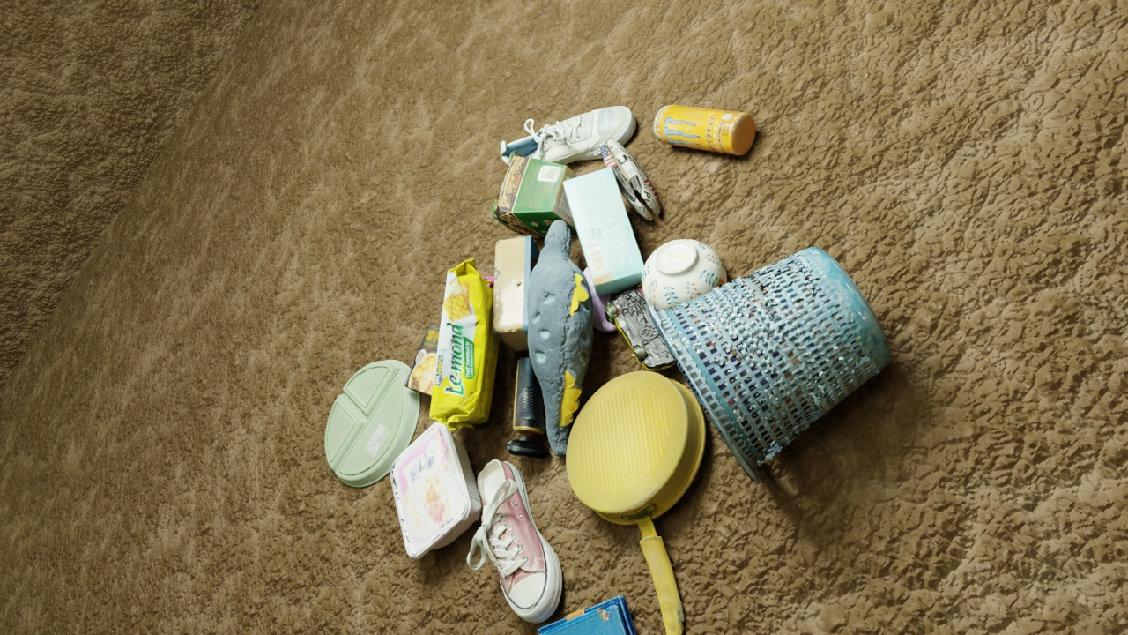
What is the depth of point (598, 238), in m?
1.129
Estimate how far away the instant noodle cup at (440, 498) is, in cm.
120.6
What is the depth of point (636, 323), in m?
1.069
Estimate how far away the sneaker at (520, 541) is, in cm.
108.1
